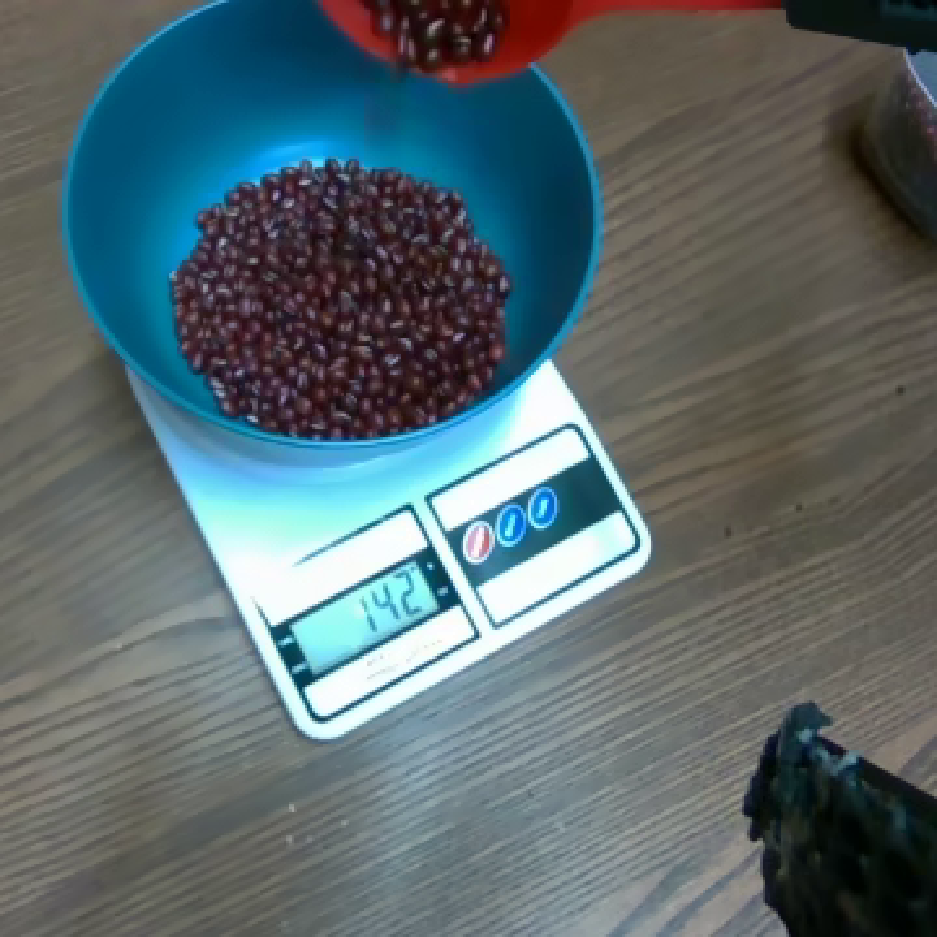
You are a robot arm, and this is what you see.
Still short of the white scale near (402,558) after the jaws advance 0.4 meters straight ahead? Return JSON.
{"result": false}

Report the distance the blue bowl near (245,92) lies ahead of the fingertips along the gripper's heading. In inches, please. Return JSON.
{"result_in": 10.7}

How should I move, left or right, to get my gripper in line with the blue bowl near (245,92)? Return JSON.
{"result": "left"}

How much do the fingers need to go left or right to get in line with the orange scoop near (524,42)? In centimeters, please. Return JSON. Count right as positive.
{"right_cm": 3.9}

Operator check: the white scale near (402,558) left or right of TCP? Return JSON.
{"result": "right"}

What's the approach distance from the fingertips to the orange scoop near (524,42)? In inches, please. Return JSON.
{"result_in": 6.2}

